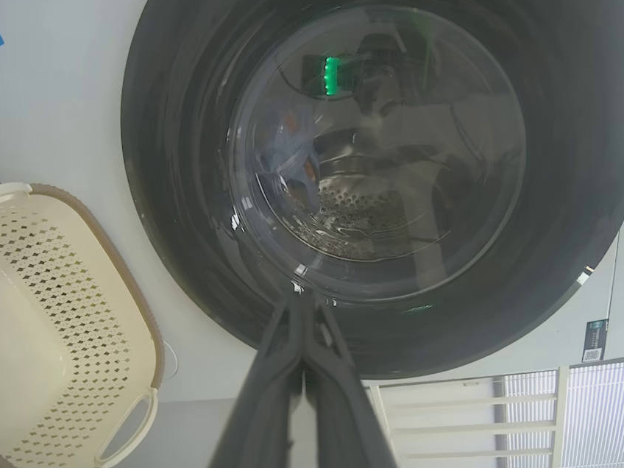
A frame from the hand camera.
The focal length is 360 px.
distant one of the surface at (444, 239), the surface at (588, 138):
surface at (444, 239)
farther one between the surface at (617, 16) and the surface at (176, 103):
surface at (176, 103)
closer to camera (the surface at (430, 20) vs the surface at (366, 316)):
surface at (430, 20)
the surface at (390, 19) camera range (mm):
337
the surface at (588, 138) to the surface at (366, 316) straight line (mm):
277
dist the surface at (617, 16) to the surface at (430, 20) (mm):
140
